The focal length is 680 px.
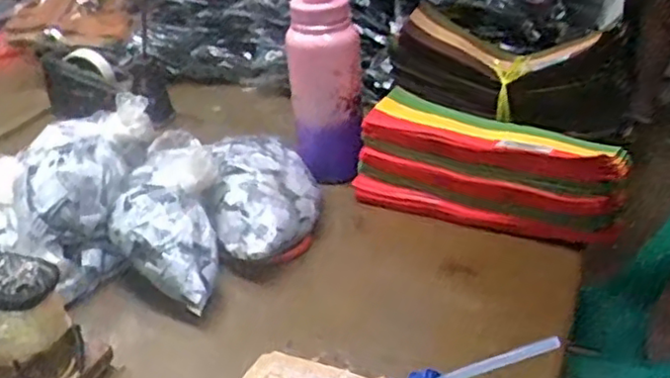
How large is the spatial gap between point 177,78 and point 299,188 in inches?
21.88

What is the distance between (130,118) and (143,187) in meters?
0.13

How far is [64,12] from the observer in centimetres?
127.6

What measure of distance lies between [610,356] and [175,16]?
90.1cm

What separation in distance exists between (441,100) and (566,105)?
15.5 cm

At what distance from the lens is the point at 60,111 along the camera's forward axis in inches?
46.12

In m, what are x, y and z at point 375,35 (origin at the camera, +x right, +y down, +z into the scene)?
(0.061, -0.234, 1.030)

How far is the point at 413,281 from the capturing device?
0.80 metres

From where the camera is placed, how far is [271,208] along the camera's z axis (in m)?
0.75

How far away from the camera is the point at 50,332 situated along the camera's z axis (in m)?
0.57

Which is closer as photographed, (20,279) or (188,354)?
(20,279)

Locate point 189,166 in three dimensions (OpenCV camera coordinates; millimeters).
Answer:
(-160, -24, 744)

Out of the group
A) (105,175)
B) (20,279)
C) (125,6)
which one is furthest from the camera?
(125,6)

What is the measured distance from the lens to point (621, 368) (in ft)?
3.11

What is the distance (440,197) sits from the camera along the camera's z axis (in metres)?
0.80

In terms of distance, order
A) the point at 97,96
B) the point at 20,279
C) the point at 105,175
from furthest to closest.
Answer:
the point at 97,96, the point at 105,175, the point at 20,279

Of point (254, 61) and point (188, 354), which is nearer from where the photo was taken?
point (188, 354)

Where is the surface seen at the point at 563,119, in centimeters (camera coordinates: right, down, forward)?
(29.1, -8.9, 86.1)

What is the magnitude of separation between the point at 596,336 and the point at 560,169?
0.35 meters

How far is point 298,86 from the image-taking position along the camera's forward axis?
2.779 feet

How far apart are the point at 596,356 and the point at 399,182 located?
0.40 meters

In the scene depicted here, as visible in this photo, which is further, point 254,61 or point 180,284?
point 254,61

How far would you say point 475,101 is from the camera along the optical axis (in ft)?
2.72
